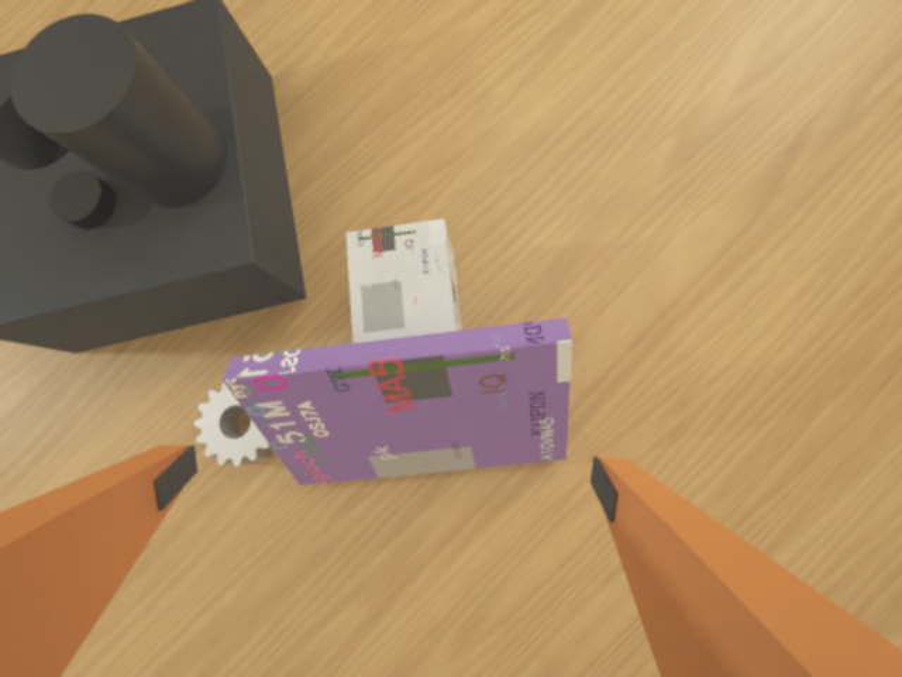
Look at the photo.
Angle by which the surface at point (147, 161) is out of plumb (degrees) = 0
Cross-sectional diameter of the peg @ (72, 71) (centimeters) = 4
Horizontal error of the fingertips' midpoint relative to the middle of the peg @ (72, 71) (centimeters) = 17
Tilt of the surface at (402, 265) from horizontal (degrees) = 0
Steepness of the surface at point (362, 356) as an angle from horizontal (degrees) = 33
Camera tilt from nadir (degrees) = 12
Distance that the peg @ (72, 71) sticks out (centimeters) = 5
